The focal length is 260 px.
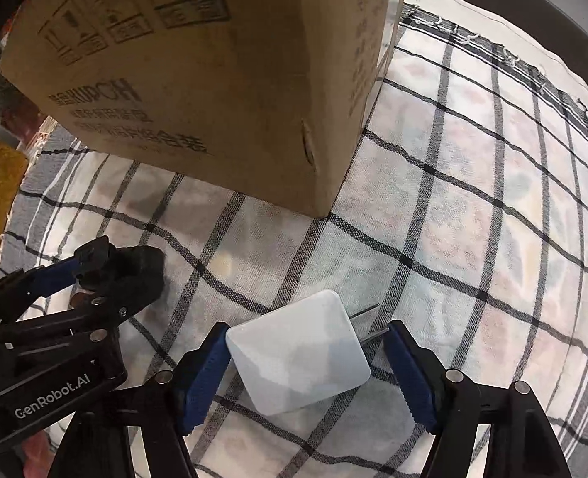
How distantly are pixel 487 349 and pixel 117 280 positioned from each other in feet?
0.652

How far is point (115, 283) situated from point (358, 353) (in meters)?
0.115

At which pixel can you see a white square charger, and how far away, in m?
(300, 354), 0.096 m

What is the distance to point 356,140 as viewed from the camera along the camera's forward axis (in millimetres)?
127

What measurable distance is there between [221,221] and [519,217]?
0.190 meters

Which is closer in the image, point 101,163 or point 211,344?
point 211,344

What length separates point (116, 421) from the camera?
0.179 ft

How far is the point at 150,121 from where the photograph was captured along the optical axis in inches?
3.27

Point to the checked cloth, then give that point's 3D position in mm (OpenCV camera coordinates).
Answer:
[470,221], at (102, -12, 123)

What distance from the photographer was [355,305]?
121mm

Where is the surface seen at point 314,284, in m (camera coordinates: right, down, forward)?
(0.010, 0.023, 0.126)

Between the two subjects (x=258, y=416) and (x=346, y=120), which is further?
(x=258, y=416)

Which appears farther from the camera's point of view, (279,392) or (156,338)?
(156,338)

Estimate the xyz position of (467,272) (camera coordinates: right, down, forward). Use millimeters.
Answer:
(94, 17, 116)

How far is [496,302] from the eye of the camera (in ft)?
0.357

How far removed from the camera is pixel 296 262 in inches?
5.12

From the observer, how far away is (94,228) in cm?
16.0

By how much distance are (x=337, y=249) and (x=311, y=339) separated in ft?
0.162

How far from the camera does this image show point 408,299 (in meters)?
0.117
